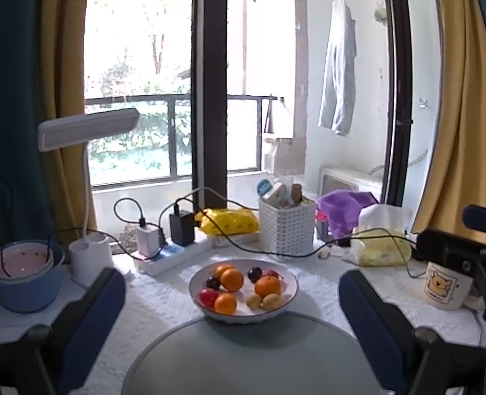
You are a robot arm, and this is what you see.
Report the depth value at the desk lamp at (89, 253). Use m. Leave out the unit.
0.479
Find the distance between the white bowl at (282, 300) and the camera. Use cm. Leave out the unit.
43.1
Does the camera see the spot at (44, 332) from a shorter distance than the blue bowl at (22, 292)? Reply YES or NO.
YES.
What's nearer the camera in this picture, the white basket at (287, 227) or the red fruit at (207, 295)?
red fruit
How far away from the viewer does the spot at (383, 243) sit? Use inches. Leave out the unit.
21.8
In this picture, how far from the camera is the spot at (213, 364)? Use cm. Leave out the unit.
33.3
